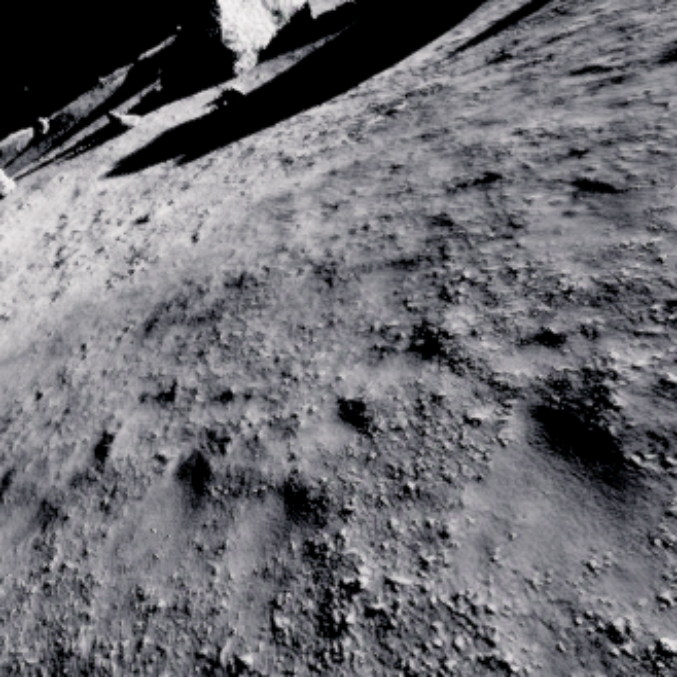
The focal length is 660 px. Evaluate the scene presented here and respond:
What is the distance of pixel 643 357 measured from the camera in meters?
5.55

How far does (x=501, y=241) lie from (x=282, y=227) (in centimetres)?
634

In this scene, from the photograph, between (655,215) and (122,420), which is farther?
(122,420)

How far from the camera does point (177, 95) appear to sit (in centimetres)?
4477

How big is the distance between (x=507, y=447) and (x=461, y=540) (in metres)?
0.88

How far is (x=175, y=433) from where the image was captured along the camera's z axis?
331 inches

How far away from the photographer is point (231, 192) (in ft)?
65.3

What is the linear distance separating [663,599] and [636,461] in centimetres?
102

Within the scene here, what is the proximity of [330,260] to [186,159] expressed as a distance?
894 inches

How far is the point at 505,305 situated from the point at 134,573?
465 centimetres

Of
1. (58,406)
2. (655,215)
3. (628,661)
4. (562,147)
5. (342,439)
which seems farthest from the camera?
(58,406)

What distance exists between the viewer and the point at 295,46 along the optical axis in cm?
4632

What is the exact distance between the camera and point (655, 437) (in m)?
4.87

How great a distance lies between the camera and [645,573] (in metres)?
4.18

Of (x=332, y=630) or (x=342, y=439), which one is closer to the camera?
(x=332, y=630)

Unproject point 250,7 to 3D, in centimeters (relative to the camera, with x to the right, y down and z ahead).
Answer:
(-653, -2432, 4585)

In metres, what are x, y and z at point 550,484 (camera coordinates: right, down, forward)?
(1.49, 1.02, 5.00)

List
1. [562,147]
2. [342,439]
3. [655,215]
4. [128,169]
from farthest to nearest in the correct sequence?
[128,169], [562,147], [655,215], [342,439]

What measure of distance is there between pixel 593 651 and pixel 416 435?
7.95ft

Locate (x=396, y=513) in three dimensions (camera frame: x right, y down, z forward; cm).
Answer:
(44, 138, 551)

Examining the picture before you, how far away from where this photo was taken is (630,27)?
13286 mm

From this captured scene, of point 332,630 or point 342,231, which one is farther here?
point 342,231

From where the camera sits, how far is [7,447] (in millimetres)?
10751
